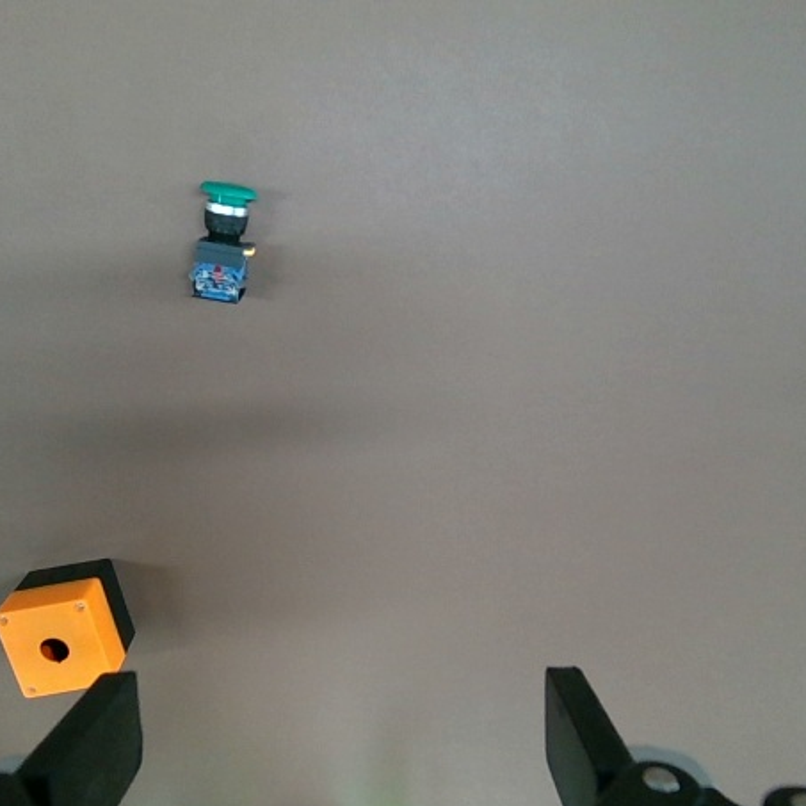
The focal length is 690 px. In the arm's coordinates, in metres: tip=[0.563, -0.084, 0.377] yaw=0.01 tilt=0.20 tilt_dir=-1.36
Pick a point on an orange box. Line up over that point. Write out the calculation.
Orange box: pixel (61, 639)
Where the gripper would land: (348, 355)
Gap right in the picture ≈ -0.223 m
Gap up in the picture ≈ -0.203 m
Picture right, in the arm's axes = (cos(yaw), sin(yaw)) = (cos(0.01), sin(0.01)) = (1.000, 0.010)
Picture up, in the arm's axes = (-sin(yaw), cos(yaw)) = (-0.010, 1.000)
Move = gap right · picture right + gap up · picture up = -0.223 · (1.000, 0.010) + (-0.203) · (-0.010, 1.000) = (-0.221, -0.205) m
New position = tip + move = (0.563, -0.084) + (-0.221, -0.205) = (0.342, -0.289) m
Distance to move = √((-0.221)² + (-0.205)²) = 0.301 m
Already lined up (within 0.02 m)? 0.301 ≥ 0.02, so no
